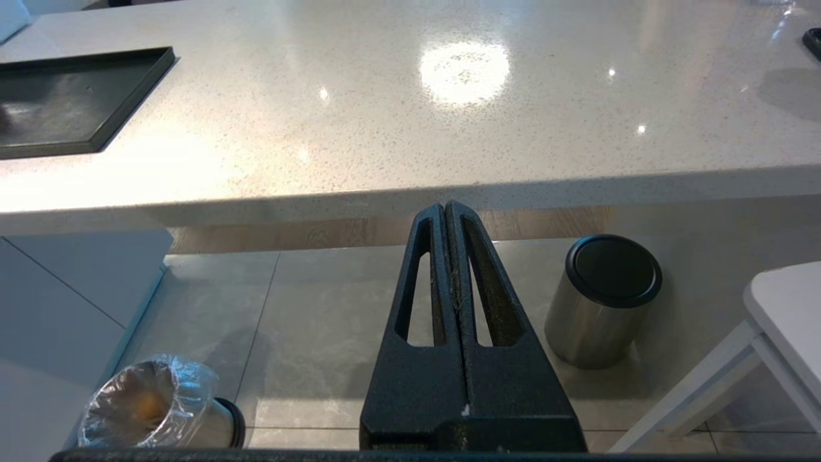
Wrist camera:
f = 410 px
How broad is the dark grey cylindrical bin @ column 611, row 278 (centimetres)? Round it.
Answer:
The real-world width of the dark grey cylindrical bin @ column 611, row 278 is close to 19 centimetres.
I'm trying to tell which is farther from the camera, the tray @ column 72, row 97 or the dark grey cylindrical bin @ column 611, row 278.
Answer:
In this photo, of the tray @ column 72, row 97 and the dark grey cylindrical bin @ column 611, row 278, the more distant one is the dark grey cylindrical bin.
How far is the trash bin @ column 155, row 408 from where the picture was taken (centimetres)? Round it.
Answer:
The trash bin @ column 155, row 408 appears at a camera distance of 94 centimetres.
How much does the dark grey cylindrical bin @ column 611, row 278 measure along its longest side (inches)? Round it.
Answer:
The longest visible dimension of the dark grey cylindrical bin @ column 611, row 278 is 14 inches.
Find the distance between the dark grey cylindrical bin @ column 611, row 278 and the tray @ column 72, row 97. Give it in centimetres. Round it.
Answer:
The vector from the dark grey cylindrical bin @ column 611, row 278 to the tray @ column 72, row 97 has a length of 102 centimetres.
